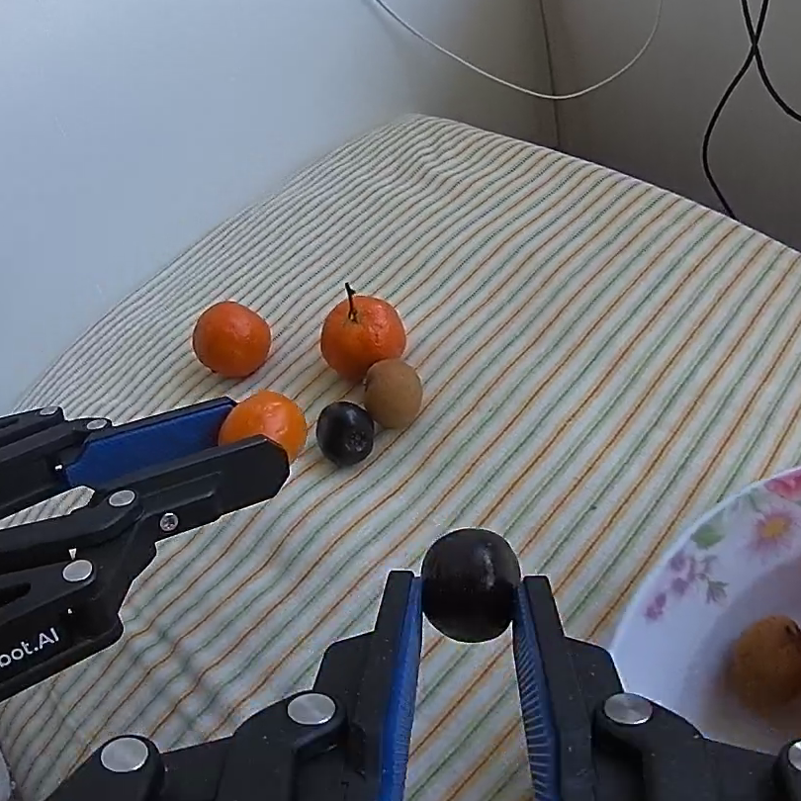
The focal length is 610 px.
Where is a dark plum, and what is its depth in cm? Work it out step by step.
Pixel: (470, 584)
Edge pixels: (470, 528), (470, 643)
Span in the image = 643 - 528 = 115 px
Actual span ≈ 2.4 cm
Distance from the camera = focal length · actual span / span in the image = 610 · 2.4 / 115 = 12.7 cm
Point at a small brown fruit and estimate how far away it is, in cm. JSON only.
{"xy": [771, 666], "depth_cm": 14.2}
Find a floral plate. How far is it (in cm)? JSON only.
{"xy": [692, 595], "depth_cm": 16.0}
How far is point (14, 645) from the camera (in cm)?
8.5
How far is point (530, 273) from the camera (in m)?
0.287
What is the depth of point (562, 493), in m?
0.216
